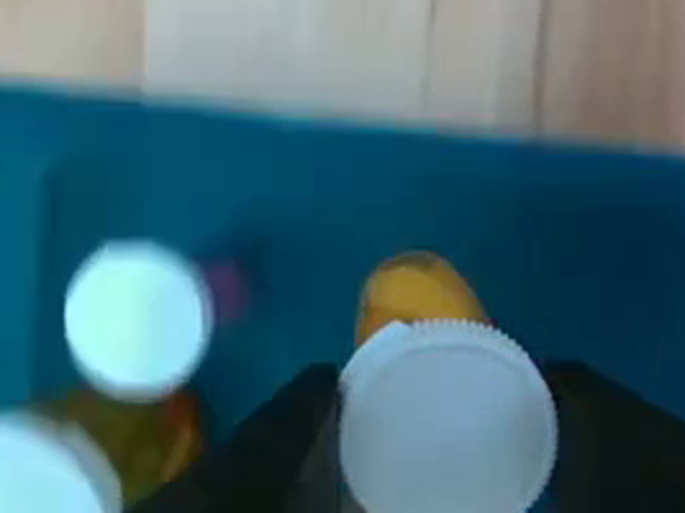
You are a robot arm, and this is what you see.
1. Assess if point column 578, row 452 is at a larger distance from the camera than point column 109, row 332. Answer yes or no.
no
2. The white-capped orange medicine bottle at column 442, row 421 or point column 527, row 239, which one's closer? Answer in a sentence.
Weighing point column 527, row 239 against the white-capped orange medicine bottle at column 442, row 421 for camera distance, the nearer is the white-capped orange medicine bottle at column 442, row 421.
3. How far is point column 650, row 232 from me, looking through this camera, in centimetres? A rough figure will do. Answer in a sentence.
The distance from the camera to point column 650, row 232 is 19 centimetres.
